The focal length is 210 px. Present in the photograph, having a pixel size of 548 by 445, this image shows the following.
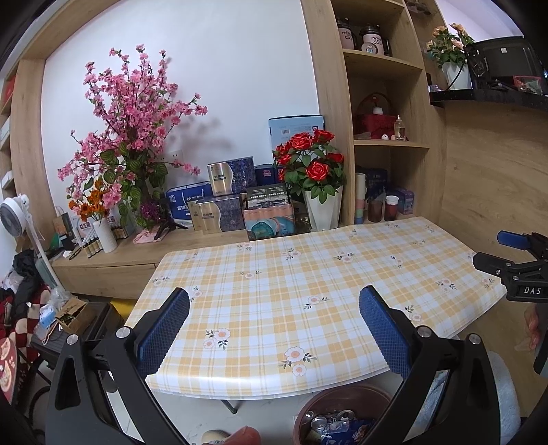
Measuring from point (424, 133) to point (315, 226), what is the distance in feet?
2.271

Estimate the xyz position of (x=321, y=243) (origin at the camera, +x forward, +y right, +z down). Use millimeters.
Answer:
(752, 178, 59)

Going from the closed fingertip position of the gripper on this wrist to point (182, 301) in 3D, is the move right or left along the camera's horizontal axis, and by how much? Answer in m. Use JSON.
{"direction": "left", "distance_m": 0.048}

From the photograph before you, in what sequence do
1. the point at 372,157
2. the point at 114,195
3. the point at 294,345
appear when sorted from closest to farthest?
the point at 294,345 < the point at 114,195 < the point at 372,157

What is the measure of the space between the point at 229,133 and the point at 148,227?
2.267ft

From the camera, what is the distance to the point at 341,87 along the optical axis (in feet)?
2.077

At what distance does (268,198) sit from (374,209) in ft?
1.627

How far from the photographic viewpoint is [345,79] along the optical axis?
0.595 metres

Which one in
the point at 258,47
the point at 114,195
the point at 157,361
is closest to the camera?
the point at 157,361

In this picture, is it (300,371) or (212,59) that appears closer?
(300,371)

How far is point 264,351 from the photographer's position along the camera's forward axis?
1.254ft

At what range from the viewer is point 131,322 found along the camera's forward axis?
0.456 meters

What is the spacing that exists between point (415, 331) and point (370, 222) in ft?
3.116

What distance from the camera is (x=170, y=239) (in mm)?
1006

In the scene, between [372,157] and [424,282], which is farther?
[372,157]

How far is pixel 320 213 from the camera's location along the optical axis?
845 mm

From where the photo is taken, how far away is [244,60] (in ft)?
2.766

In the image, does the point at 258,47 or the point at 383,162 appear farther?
the point at 383,162

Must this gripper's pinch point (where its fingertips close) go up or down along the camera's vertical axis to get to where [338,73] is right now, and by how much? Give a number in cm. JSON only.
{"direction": "up", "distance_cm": 61.9}

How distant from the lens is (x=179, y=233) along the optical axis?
3.467 feet

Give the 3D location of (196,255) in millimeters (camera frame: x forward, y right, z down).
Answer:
(777, -296, 108)

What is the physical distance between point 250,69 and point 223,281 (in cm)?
102.1

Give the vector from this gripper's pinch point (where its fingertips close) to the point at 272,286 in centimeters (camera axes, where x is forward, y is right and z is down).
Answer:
(44.2, 0.1, 12.9)

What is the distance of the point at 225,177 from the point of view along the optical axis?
937 mm

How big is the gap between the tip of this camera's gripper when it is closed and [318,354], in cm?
32.9

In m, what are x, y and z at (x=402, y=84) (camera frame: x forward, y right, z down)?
(0.727, 0.655, -0.724)

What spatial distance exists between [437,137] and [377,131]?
1.012ft
